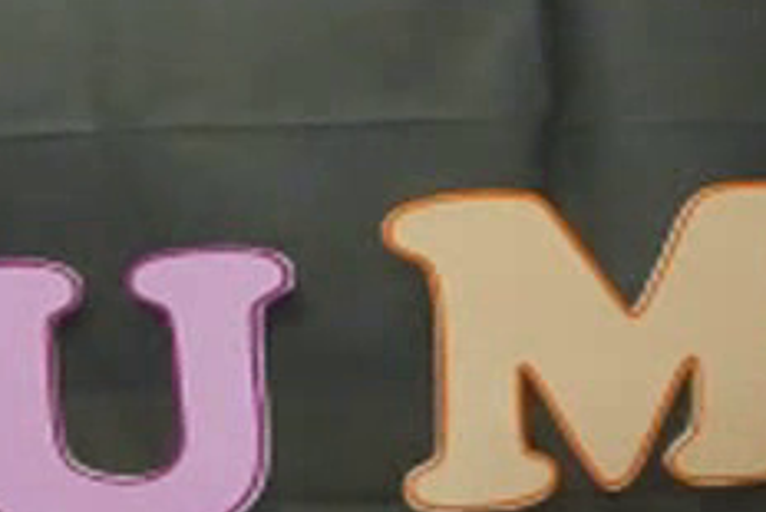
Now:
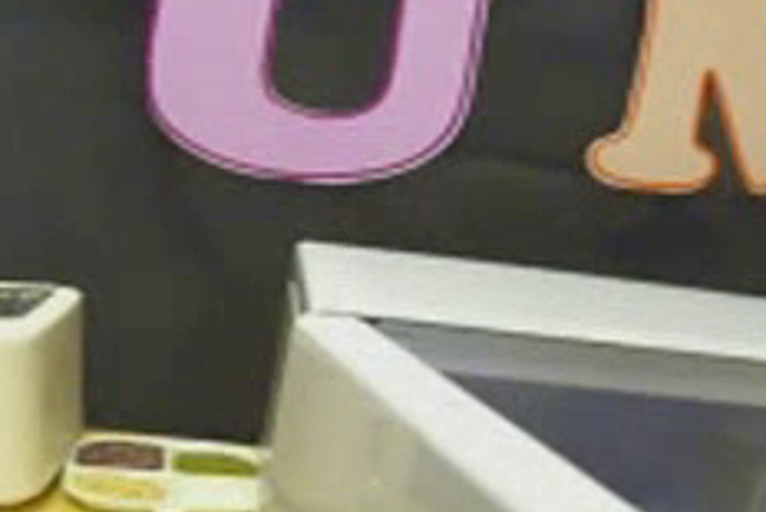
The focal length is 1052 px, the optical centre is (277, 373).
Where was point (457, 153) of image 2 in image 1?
[270, 503]
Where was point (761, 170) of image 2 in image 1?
[611, 463]
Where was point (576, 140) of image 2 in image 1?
[392, 470]
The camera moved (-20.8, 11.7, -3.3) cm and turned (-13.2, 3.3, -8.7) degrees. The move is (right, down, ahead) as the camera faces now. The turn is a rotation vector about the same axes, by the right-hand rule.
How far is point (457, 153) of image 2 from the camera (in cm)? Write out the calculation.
Same point in image 1: (270, 503)
Lens distortion: too large to triangulate
Depth by eye ~ 86.7 cm
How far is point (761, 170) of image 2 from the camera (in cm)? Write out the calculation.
Same point in image 1: (611, 463)
Lens distortion: too large to triangulate
Depth by eye ~ 86.1 cm
